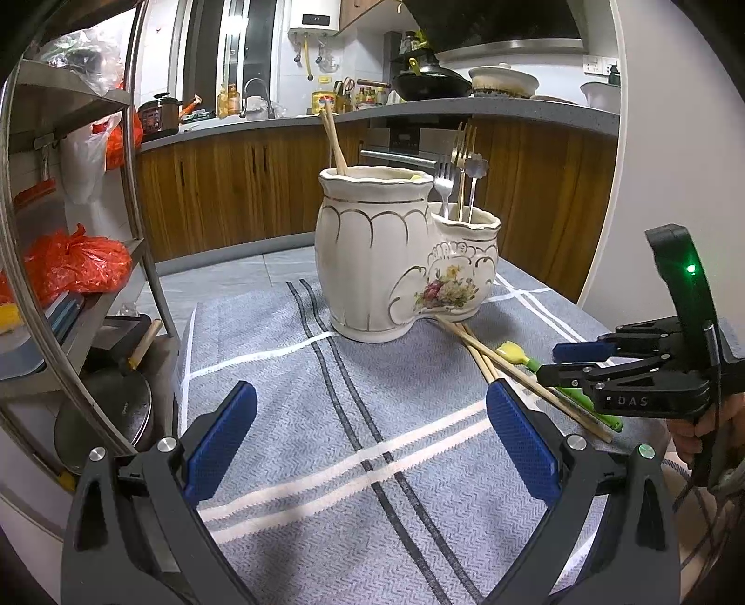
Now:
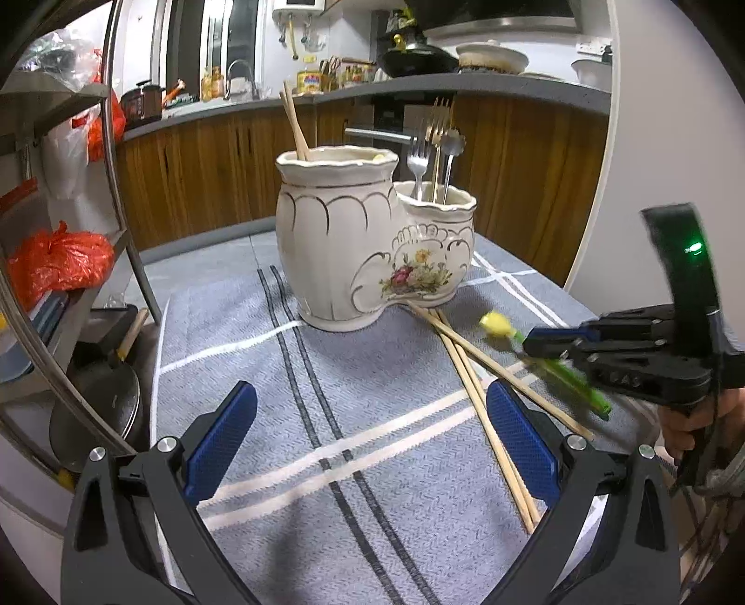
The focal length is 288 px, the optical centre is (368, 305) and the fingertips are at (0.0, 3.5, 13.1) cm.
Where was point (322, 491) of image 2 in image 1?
[365, 491]
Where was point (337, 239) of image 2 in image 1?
[379, 252]
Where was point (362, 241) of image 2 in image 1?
[402, 254]
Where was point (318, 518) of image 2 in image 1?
[361, 518]
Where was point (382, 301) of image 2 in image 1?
[414, 314]
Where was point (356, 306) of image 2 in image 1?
[392, 317]
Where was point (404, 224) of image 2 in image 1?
[438, 241]
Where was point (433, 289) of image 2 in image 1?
[461, 304]
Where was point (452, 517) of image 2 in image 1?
[490, 513]
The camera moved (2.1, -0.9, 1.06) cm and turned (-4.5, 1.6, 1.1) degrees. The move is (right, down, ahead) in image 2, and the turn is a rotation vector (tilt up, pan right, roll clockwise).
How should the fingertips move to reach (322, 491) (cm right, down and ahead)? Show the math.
Same point in image 1: (365, 491)
Lens distortion: too large to triangulate
Depth by eye: about 12.9 cm
Right of the camera: about -2.4 cm
Down from the camera: about 10.0 cm
Offset = (right, down, depth) - fingertips = (-2.4, 10.0, 12.9) - (0.0, 3.5, 13.1) = (-2.4, 6.5, -0.2) cm
Between the fingers? no
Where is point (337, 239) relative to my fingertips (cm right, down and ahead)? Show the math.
Same point in image 1: (379, 252)
Lens distortion: small
Without the rotation = (379, 252) rotated by (4.5, -1.6, -1.1) degrees = (370, 228)
Parallax in x = 370 - 337 = 33 px
Pixels from centre = 370 - 368 = 2 px
Depth = (focal length * move right - pixels from centre * move ahead) / parallax = (288 * 2.1 - 2 * 1.06) / 33 = (604.8 - 2.12) / 33 = 602.68 / 33 = 18.3 cm
Right of the camera = (x - centre x) * depth / focal length = (337 - 368) * 18.3 / 288 = -2.0 cm
Down from the camera = (y - centre y) * depth / focal length = (239 - 305) * 18.3 / 288 = -4.2 cm
Offset = (right, down, depth) - fingertips = (-2.0, -4.2, 18.3) - (0.0, 3.5, 13.1) = (-2.0, -7.7, 5.2) cm
Between the fingers? no
